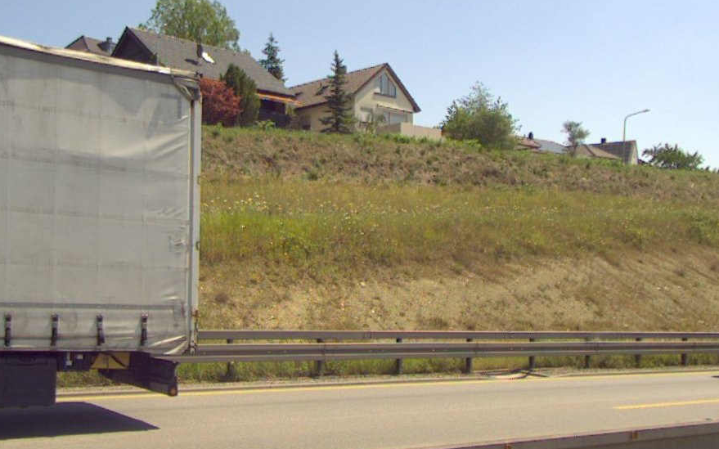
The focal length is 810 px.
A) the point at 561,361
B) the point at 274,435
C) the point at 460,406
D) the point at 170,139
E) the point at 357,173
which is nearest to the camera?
the point at 274,435

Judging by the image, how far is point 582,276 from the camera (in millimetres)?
30695

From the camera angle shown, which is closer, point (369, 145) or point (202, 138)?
point (202, 138)

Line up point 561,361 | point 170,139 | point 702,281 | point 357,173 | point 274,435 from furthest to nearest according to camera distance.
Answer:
point 357,173 → point 702,281 → point 561,361 → point 170,139 → point 274,435

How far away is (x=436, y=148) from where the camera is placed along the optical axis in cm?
5166

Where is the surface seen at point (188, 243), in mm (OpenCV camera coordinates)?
(-1977, 201, 9169)

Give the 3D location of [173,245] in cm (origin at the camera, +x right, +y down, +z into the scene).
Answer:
(-213, 22, 902)

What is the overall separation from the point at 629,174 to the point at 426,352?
48381mm

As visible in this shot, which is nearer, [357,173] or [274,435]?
[274,435]

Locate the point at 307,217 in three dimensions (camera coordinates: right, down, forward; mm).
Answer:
(-1618, -201, 25091)

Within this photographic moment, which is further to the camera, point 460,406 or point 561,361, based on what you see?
point 561,361

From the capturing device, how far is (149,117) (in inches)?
352

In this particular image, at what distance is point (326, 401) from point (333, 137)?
37004mm

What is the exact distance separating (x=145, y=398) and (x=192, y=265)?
8.45 feet

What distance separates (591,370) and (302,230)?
925cm

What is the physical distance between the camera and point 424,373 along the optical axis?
15.8m

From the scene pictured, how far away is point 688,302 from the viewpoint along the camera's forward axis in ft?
107

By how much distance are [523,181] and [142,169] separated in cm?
4495

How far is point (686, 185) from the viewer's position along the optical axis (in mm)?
65430

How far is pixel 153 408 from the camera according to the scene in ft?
32.3

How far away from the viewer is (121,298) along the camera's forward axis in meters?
8.64

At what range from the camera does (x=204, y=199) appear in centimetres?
934

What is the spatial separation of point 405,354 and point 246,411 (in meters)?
7.51
